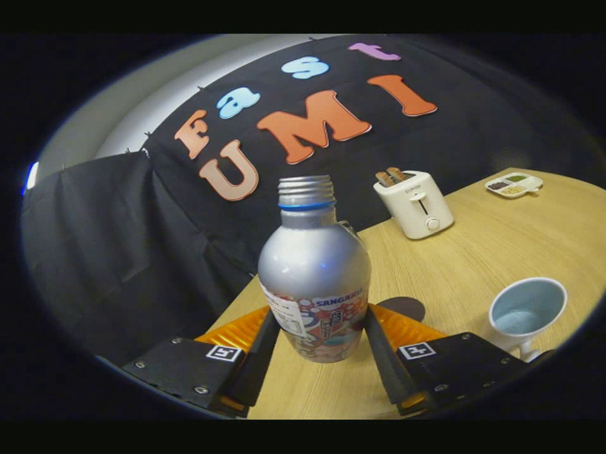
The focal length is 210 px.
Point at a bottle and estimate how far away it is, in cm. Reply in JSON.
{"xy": [312, 260], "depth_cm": 9.7}
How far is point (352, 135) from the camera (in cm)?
71.1
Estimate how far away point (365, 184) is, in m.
0.80
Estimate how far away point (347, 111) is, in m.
0.66
